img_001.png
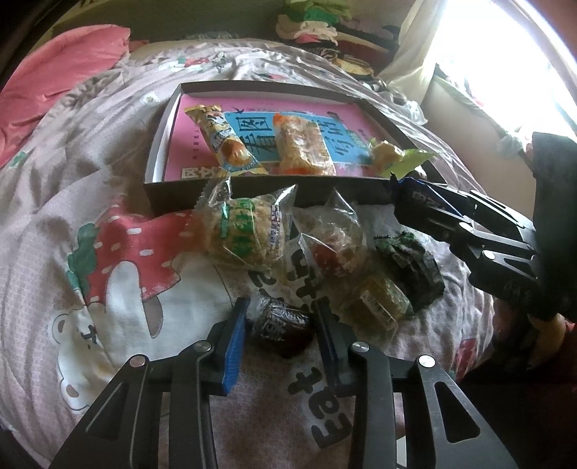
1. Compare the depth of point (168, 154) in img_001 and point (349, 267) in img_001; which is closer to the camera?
point (349, 267) in img_001
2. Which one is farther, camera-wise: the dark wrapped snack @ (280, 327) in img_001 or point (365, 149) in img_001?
point (365, 149) in img_001
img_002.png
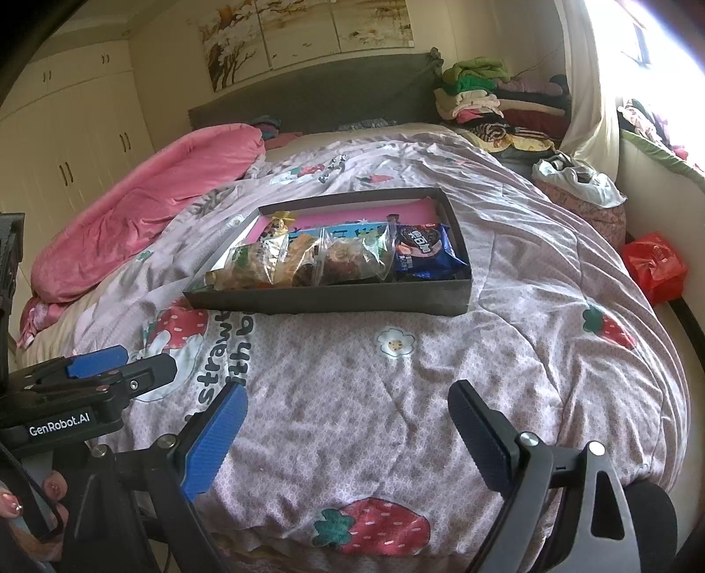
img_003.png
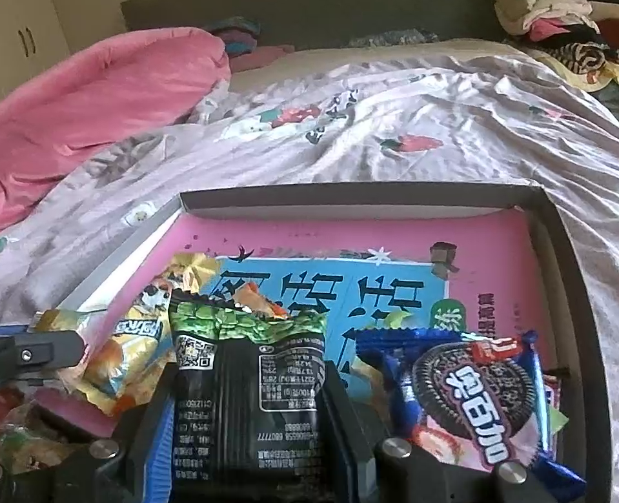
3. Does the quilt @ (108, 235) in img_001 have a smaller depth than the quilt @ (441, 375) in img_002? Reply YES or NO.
YES
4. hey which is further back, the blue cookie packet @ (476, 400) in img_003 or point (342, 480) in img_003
blue cookie packet @ (476, 400) in img_003
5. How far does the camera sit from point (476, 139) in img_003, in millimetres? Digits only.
432
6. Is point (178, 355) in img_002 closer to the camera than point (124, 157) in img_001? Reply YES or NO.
NO
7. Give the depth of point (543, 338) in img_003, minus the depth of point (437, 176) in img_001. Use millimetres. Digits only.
-44
